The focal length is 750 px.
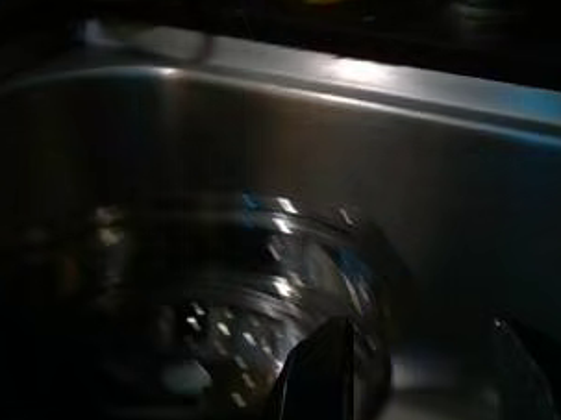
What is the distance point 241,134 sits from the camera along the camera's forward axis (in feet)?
1.38

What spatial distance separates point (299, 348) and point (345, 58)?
31.2cm

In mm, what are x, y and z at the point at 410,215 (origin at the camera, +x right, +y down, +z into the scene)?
(69, 3, 387)

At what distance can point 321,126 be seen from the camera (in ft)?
1.29

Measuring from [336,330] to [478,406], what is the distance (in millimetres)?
344

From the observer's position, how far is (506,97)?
346 mm

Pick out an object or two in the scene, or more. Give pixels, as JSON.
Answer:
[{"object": "bowl", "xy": [232, 302]}]

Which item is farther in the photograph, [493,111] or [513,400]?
[493,111]

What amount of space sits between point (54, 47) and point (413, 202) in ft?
0.79

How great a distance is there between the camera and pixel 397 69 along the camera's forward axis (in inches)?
14.73

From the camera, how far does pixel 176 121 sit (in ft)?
1.43

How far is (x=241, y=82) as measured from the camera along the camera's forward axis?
1.354 ft

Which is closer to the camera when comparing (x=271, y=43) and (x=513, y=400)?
(x=513, y=400)

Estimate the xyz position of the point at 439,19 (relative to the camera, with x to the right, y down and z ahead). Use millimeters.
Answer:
(85, -101, 391)

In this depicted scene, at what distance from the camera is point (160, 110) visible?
0.44 meters

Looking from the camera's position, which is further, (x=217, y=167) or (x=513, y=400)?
(x=217, y=167)

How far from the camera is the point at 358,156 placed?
388 millimetres

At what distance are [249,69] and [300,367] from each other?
13.24 inches
